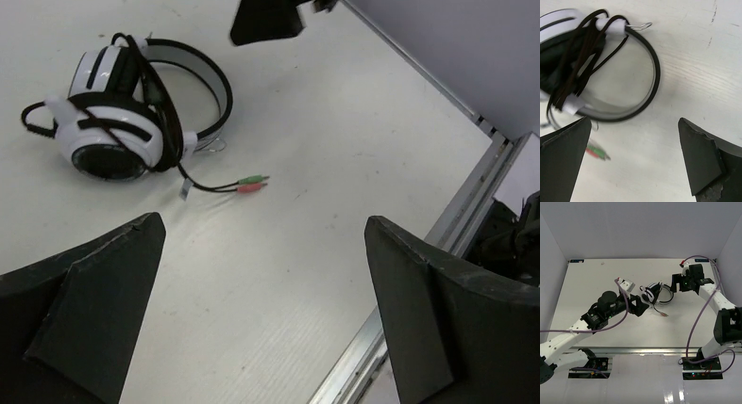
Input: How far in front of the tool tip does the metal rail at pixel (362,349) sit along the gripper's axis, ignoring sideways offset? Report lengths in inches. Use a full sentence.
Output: The fingertips would come level with the metal rail at pixel (362,349) after a forward move of 1.3 inches.
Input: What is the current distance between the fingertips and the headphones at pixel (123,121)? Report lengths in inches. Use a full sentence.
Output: The straight-line distance between the gripper tips and the headphones at pixel (123,121) is 9.1 inches.
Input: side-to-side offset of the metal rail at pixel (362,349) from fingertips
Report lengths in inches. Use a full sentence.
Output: The lateral offset of the metal rail at pixel (362,349) from the gripper fingertips is 4.0 inches to the right.
